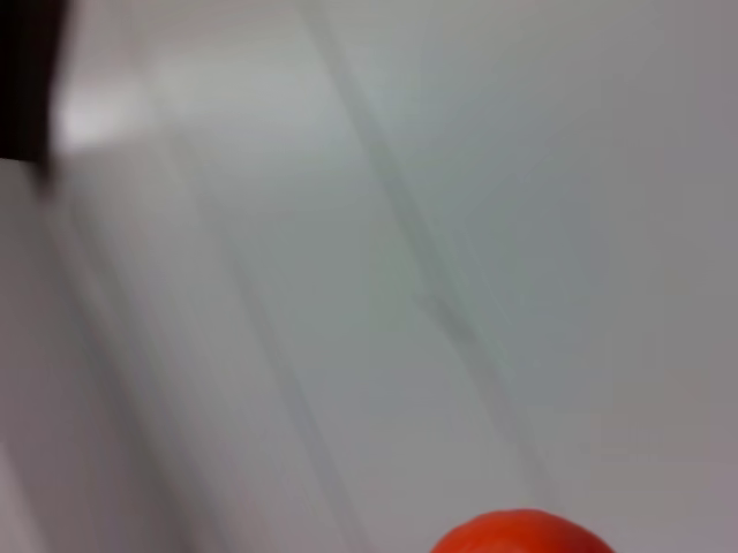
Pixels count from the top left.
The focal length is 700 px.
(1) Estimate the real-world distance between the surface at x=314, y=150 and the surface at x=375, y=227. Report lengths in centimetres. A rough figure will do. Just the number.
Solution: 6
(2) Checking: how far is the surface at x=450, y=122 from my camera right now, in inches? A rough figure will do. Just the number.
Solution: 14
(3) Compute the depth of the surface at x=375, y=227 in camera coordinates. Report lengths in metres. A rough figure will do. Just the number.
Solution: 0.39
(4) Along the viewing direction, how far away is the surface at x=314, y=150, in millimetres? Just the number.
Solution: 406
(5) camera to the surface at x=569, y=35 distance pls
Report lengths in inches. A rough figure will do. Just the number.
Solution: 13
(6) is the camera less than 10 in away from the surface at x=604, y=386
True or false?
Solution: False
